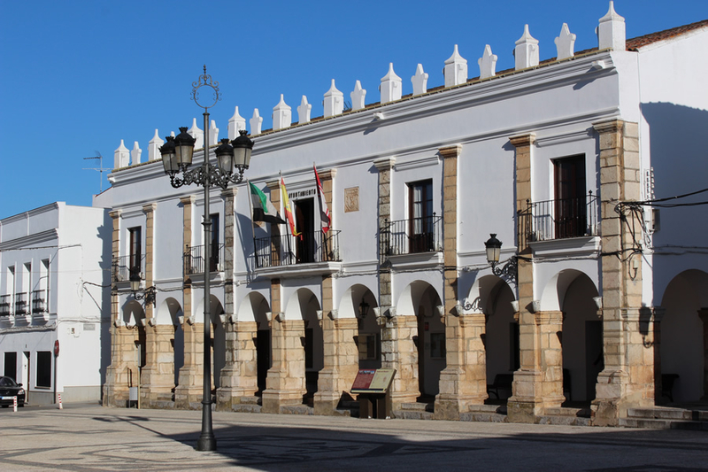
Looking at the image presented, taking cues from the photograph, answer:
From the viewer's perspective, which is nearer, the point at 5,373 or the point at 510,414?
the point at 510,414

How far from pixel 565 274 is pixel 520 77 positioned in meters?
4.23

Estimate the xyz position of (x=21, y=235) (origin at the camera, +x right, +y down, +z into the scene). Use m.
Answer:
(-13.61, -0.04, 38.69)

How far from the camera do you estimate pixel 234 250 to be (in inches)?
1052

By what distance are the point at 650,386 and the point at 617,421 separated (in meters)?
1.36

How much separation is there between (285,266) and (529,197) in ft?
24.8

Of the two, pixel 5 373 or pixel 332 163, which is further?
pixel 5 373

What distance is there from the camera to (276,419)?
22.5 m

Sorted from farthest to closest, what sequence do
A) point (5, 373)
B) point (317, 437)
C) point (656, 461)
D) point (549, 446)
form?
1. point (5, 373)
2. point (317, 437)
3. point (549, 446)
4. point (656, 461)

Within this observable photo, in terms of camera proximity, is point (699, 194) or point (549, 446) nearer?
point (549, 446)

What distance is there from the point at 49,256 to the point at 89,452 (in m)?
22.9

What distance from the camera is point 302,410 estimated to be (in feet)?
79.0

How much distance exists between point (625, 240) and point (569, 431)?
3794 millimetres

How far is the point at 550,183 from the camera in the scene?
19234mm

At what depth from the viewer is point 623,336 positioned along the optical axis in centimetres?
1777

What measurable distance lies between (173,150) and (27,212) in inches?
993

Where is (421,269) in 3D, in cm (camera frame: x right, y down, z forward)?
(155, 77, 2167)

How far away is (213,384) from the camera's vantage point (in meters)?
30.0

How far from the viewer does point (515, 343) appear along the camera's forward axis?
22984 mm

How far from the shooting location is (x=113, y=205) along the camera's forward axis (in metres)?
31.8

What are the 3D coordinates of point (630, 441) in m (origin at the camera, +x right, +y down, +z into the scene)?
(4.25, 3.15, 14.50)

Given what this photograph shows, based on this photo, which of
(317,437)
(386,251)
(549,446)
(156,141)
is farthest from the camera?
(156,141)

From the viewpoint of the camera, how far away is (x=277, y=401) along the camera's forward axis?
2469cm
